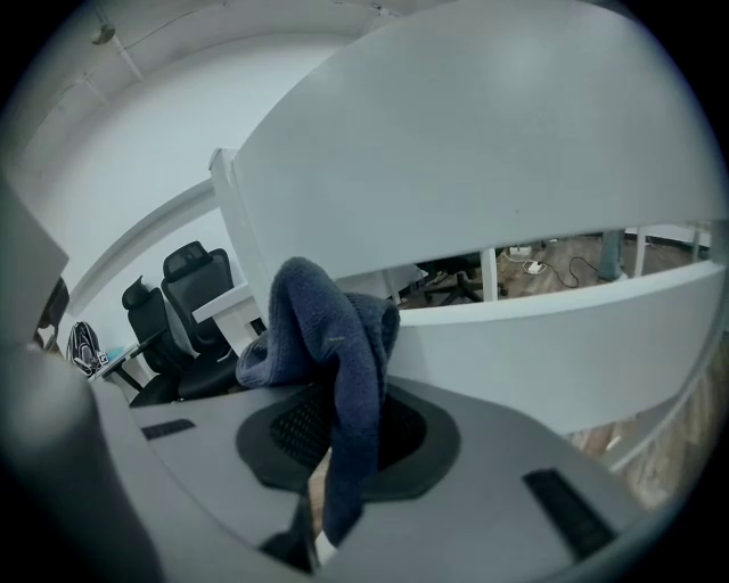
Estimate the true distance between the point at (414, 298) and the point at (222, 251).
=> 1.535 meters
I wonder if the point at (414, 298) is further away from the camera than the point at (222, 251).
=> yep
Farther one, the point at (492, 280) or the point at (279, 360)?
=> the point at (492, 280)
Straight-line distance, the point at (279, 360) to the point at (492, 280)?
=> 0.811 meters
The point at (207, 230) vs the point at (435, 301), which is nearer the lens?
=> the point at (207, 230)
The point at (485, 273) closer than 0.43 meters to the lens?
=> nope
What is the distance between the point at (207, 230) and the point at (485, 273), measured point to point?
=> 1.674 meters
